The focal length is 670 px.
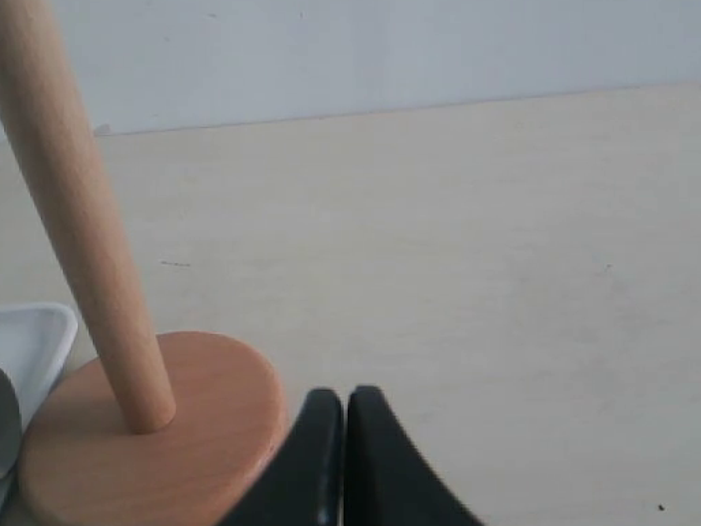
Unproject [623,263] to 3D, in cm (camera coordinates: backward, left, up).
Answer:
(-41.9, -17.0, 0.0)

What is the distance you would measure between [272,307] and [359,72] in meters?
0.30

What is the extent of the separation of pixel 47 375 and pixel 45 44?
0.23 meters

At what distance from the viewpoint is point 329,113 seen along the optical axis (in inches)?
25.40

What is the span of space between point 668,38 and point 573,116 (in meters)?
0.11

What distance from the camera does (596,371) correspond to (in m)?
0.35

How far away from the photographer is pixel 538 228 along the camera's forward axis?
1.505ft

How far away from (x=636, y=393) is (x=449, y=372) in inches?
3.59

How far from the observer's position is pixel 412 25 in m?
0.60

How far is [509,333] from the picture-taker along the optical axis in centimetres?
37.7

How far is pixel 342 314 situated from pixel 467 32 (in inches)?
12.87

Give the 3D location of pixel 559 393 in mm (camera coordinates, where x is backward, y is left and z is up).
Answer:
(-338, -104, -65)

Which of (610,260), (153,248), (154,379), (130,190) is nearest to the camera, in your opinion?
(154,379)

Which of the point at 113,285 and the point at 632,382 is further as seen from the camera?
the point at 632,382

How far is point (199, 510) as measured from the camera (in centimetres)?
28.6

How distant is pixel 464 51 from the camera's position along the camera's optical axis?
61.1 centimetres

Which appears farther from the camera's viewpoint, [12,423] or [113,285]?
[12,423]

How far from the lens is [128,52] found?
1.987ft

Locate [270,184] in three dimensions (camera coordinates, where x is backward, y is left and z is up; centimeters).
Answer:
(-54.7, 6.5, 6.4)

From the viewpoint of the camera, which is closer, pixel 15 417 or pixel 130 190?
pixel 15 417

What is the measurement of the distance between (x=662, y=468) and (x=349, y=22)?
0.45 meters

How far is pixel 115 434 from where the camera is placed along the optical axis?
0.32 meters

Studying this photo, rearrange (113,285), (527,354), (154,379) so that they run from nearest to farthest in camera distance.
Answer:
(113,285), (154,379), (527,354)
